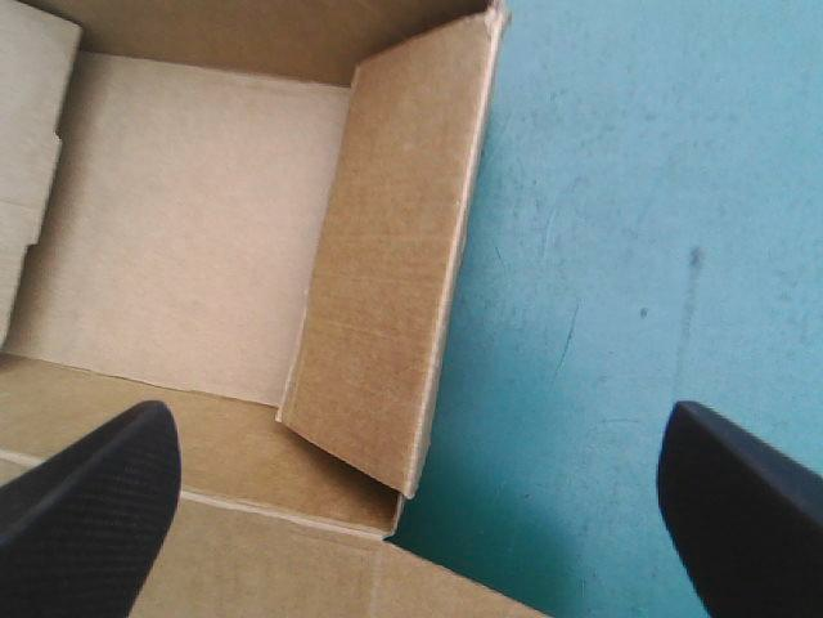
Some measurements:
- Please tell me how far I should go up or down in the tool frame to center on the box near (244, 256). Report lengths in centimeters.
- 3.7 centimeters down
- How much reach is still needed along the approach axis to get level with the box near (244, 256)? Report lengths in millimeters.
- 221 millimeters
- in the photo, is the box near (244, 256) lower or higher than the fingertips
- higher
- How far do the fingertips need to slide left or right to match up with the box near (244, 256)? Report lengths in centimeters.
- 9.1 centimeters left
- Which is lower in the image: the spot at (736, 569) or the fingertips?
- the spot at (736, 569)
